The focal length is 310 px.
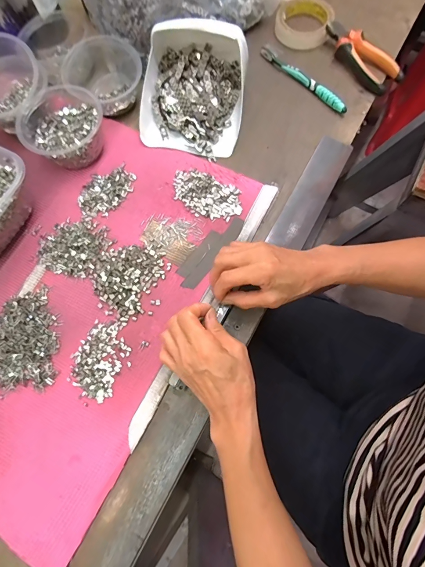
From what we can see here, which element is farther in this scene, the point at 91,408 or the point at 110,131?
the point at 110,131

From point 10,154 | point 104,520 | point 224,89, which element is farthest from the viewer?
point 224,89

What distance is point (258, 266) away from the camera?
0.33 m

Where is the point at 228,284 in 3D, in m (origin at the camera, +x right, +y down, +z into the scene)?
(0.017, 0.001, 0.341)

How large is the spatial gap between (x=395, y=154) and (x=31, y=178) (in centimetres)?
81.2

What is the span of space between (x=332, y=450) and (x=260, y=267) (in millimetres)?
310

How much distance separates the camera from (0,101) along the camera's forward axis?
0.48m

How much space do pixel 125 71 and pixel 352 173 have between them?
685 mm

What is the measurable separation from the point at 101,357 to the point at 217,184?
282mm

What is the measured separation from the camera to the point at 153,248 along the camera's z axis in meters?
0.42

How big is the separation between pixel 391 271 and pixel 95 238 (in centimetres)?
37.8

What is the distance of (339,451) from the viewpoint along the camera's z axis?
445 mm

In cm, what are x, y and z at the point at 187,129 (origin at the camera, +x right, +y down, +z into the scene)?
(-3.8, -23.6, 47.5)

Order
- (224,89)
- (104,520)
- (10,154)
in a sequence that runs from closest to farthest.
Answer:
(104,520), (10,154), (224,89)

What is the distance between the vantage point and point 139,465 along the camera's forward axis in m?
0.36

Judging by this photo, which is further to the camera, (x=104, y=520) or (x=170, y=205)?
(x=170, y=205)

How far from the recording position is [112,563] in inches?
12.98

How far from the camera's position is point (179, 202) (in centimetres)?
44.6

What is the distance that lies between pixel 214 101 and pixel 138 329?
0.36 m

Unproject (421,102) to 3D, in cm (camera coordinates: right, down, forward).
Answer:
(77.8, -67.2, 115.2)

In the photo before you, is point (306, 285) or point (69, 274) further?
point (69, 274)

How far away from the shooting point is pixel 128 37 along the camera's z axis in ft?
1.53

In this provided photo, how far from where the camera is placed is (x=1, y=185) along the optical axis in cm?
41.5
